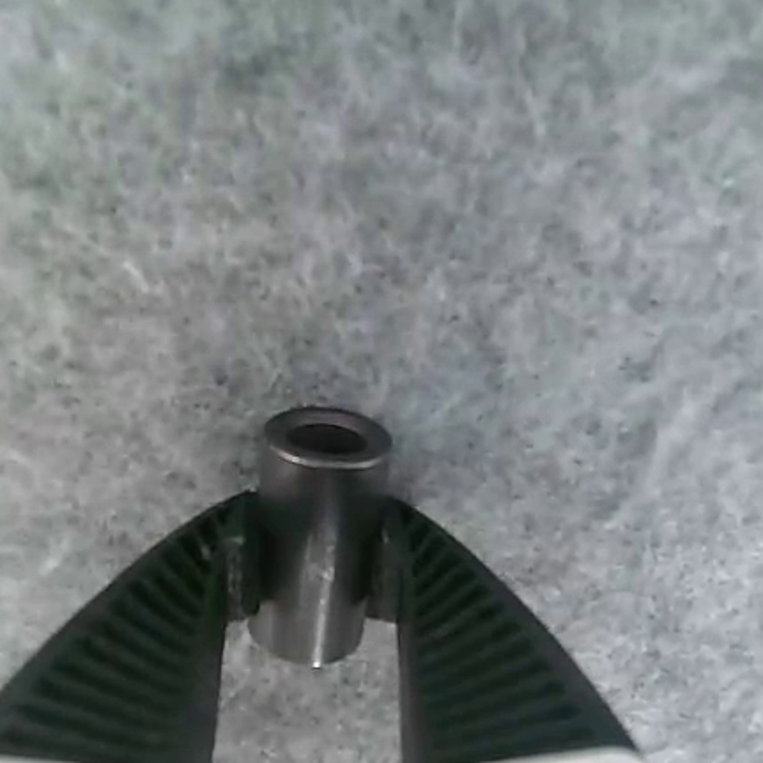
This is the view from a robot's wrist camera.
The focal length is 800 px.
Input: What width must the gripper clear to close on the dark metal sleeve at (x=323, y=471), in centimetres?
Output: About 1.7 centimetres.
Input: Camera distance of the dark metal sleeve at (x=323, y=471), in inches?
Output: That's 4.3 inches.
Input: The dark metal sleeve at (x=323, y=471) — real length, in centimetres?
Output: Roughly 3.9 centimetres.
